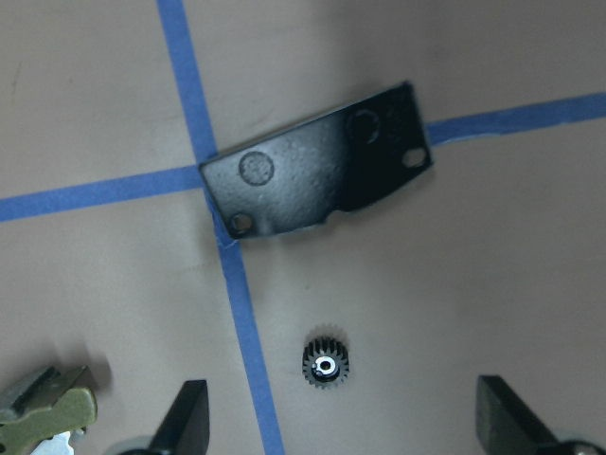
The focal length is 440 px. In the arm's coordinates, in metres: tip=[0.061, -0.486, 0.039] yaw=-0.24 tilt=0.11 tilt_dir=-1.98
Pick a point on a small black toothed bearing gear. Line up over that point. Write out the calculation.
Small black toothed bearing gear: pixel (325, 354)
Spot straight below the gripper: (334, 328)
Offset right in the picture ~ -0.005 m
Offset up in the picture ~ -0.009 m
Picture right, in the arm's axes = (cos(yaw), sin(yaw)) = (cos(-0.24), sin(-0.24)) = (0.971, -0.238)
Picture up, in the arm's axes = (-sin(yaw), cos(yaw)) = (0.238, 0.971)
Move = offset right * picture right + offset up * picture up = -0.005 * (0.971, -0.238) + (-0.009) * (0.238, 0.971) = (-0.007, -0.008) m
Target = tip + move = (0.061, -0.486) + (-0.007, -0.008) = (0.054, -0.494) m
Length of the move = sqrt((-0.007)**2 + (-0.008)**2) = 0.011 m
Lined up to begin with (within 0.02 m)? 0.011 < 0.02, so yes
